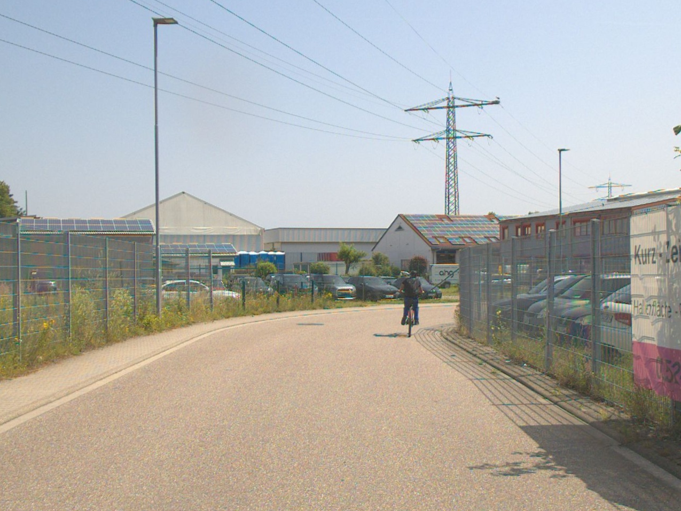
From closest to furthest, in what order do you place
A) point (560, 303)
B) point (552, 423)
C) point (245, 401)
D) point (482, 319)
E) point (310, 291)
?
point (552, 423), point (245, 401), point (560, 303), point (482, 319), point (310, 291)

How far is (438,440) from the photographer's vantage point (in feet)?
25.6

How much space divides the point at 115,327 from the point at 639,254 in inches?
471

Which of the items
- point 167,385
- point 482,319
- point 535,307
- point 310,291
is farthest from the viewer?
point 310,291

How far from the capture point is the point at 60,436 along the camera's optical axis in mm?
7907

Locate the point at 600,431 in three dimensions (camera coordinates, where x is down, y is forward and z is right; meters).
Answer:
(1.64, 8.37, 2.55)

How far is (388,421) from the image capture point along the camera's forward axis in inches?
348

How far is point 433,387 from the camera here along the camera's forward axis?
37.7ft

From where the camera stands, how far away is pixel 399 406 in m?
9.86

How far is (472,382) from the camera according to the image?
1205cm

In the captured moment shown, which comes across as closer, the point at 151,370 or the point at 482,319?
the point at 151,370

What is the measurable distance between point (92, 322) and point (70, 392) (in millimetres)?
5849

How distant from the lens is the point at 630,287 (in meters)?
9.31

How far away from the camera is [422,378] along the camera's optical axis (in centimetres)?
1241

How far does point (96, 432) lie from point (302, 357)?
751 centimetres

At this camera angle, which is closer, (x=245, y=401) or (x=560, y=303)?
(x=245, y=401)

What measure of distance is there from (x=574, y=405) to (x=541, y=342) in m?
3.67

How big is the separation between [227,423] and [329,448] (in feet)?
5.38

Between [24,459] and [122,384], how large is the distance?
4664 millimetres

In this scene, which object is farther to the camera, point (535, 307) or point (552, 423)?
point (535, 307)

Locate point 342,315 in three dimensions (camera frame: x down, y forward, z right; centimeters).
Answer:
(202, 3046, 5)

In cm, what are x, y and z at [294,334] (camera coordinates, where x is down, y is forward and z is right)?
(186, 2114, -113)

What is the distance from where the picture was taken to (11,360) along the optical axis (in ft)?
40.9
